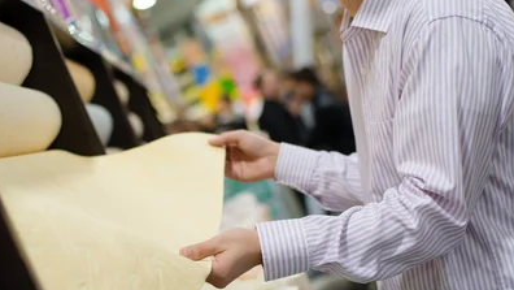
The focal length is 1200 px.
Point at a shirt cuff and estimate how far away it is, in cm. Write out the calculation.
Location: (283, 249)
Edge pixels: (279, 221), (287, 276)
Span in pixels = sqrt((287 - 279)**2 + (276 - 221)**2) = 56 px
Real span ~ 9.0 cm
Depth = focal length * real span / span in pixels = 1200 * 9.0 / 56 = 192.9 cm
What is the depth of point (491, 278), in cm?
197.5
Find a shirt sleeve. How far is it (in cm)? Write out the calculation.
Location: (421, 160)
Edge pixels: (338, 272), (501, 46)
Span in pixels = sqrt((501 - 338)**2 + (272 - 46)**2) = 279 px
Real span ~ 43.6 cm
Depth = focal length * real span / span in pixels = 1200 * 43.6 / 279 = 187.5 cm
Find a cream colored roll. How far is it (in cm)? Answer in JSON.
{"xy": [4, 115], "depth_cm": 191.4}
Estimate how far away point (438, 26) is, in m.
1.866
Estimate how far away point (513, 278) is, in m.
1.965
